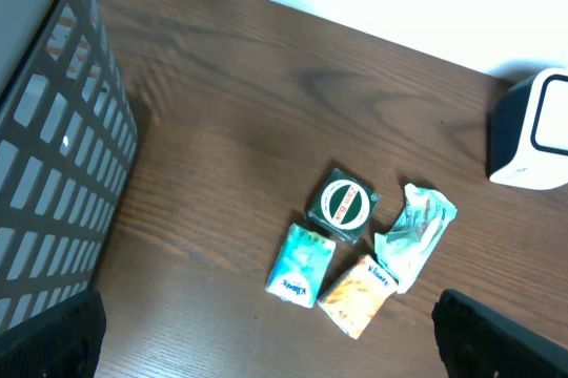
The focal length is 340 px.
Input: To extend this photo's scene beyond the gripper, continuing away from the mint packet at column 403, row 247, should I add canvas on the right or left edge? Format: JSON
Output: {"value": "left"}
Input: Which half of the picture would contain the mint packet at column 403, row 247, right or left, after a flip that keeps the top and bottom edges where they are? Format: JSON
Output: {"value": "left"}
